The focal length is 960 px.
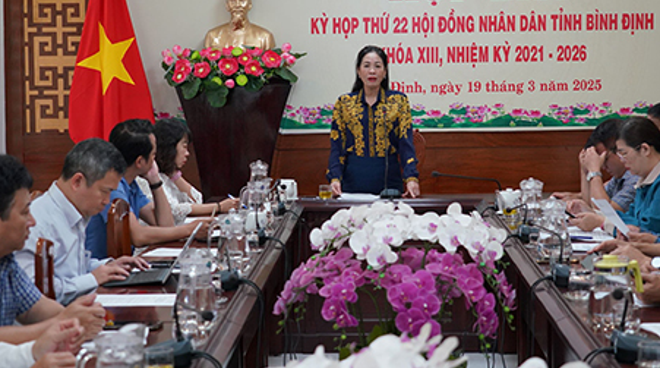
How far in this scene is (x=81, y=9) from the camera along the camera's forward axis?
663 cm

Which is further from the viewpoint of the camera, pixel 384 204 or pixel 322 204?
pixel 322 204

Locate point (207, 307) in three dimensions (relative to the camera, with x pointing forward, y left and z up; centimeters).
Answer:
(250, 32, -32)

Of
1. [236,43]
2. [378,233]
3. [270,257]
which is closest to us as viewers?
[378,233]

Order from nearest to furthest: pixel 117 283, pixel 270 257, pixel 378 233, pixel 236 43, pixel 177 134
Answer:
1. pixel 378 233
2. pixel 117 283
3. pixel 270 257
4. pixel 177 134
5. pixel 236 43

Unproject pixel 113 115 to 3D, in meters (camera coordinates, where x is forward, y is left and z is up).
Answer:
(6.27, 1.40, 0.45)

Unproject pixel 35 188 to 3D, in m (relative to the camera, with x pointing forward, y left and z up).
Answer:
(6.79, 2.06, -0.03)

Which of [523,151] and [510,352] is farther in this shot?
[523,151]

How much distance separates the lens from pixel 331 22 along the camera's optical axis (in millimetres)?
6622

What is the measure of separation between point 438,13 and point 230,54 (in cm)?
152

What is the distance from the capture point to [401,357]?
108 centimetres

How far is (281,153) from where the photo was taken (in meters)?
6.70

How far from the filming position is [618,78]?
6.59 m

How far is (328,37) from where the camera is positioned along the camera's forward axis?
21.7 feet

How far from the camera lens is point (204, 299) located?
2487mm

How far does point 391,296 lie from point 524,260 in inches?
53.9

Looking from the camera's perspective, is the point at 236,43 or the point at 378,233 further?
the point at 236,43

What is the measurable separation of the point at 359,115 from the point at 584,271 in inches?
101

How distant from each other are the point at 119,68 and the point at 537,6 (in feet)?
9.40

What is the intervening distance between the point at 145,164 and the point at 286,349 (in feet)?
3.60

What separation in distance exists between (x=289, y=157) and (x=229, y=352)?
4.47 m

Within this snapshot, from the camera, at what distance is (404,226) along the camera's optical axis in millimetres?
2379

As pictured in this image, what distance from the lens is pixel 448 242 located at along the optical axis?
93.8 inches
